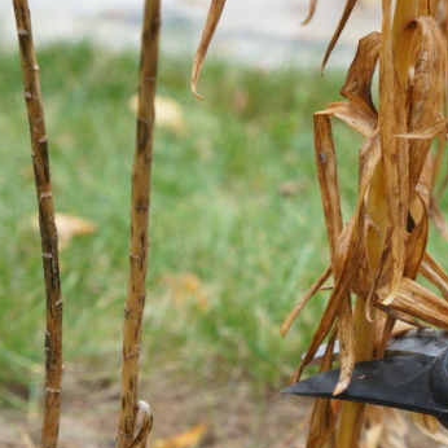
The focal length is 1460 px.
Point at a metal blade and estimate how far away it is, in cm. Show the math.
Location: (380, 385)
Edges: (286, 387), (427, 386)
Size in pixels = sqrt((427 - 286)**2 + (387 - 386)**2) = 141 px
Physical size ~ 4.4 cm
Depth = focal length * physical size / size in pixels = 1460 * 4.4 / 141 = 45.6 cm
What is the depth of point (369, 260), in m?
0.44
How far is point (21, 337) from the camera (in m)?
0.69
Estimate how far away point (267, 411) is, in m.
0.68
